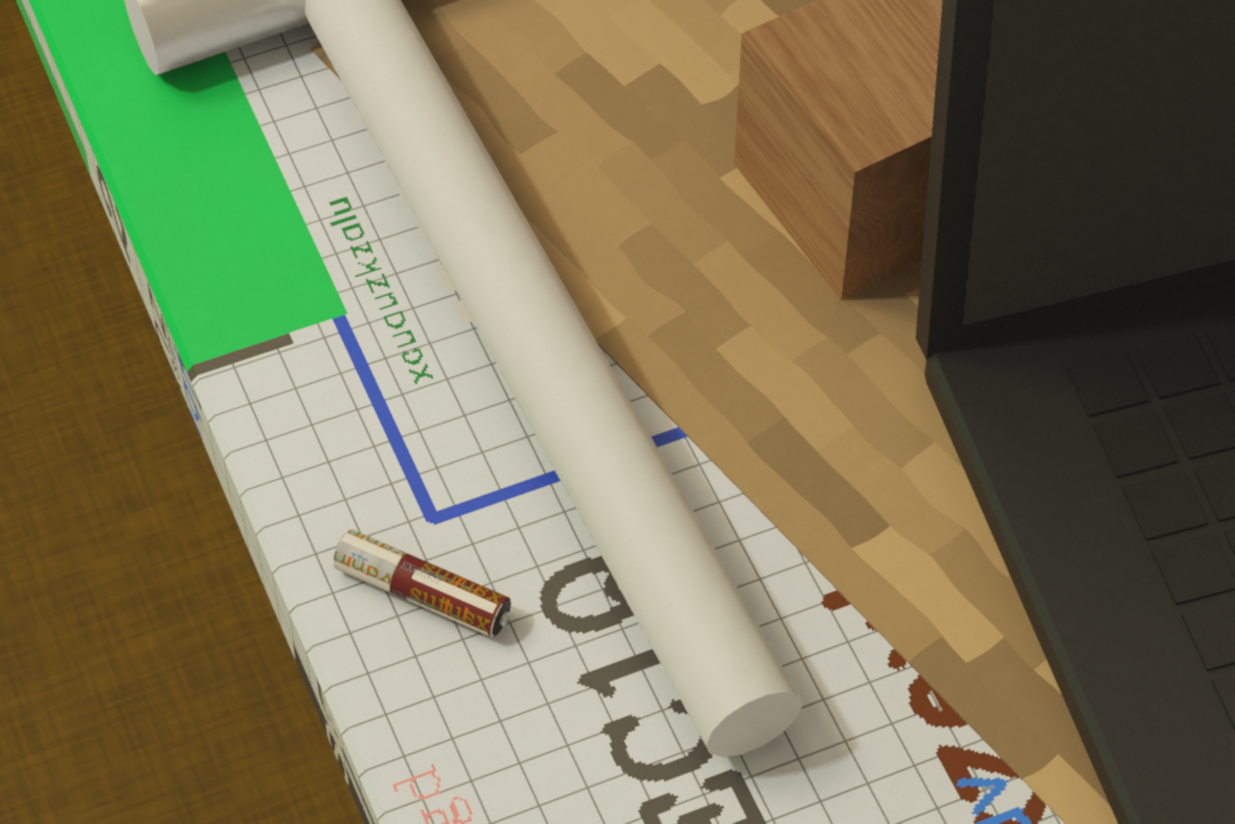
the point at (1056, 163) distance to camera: 76.3 cm
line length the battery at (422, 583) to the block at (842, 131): 15.4 cm
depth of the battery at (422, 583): 76.8 cm
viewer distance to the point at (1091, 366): 80.1 cm
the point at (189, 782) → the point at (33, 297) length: 34.5 cm
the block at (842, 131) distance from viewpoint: 79.3 cm
